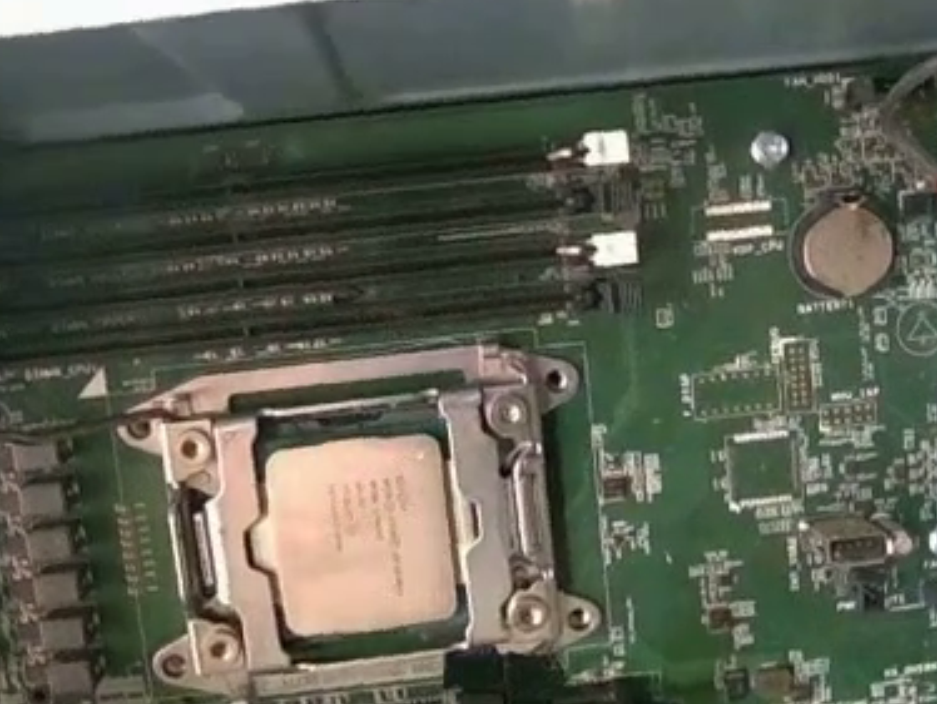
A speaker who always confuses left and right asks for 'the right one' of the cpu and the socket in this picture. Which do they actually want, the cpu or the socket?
The socket.
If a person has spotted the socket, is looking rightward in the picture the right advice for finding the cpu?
Yes.
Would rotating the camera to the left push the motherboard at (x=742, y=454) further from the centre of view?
Yes.
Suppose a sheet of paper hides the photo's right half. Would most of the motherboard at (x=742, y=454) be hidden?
Yes.
